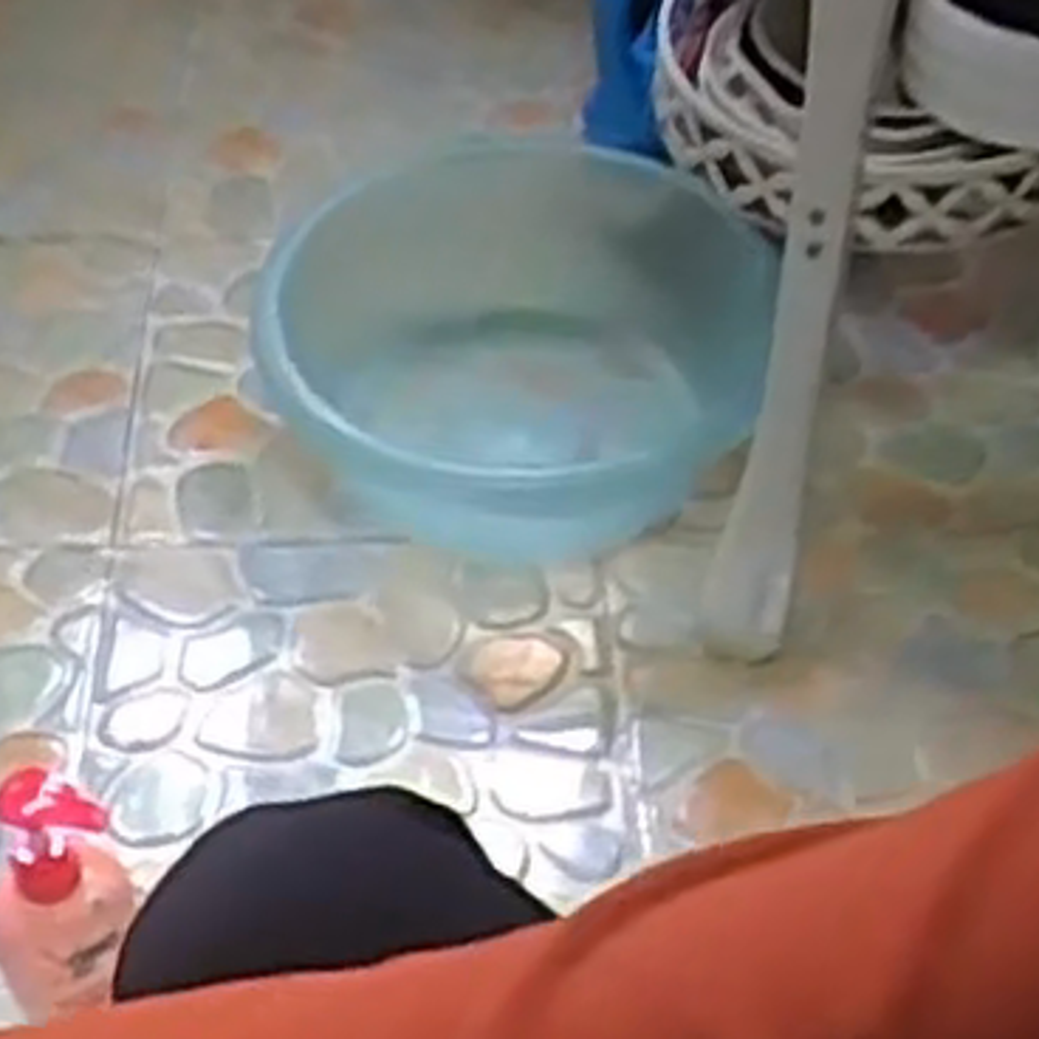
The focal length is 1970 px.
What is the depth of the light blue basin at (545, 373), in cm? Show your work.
Endpoints: (252, 349), (770, 349)
True size ≈ 34.2 cm
Size in the image = 770 - 252 = 518 px
Distance from the camera = focal length × true size / size in the image = 1970 × 34.2 / 518 = 130.1 cm
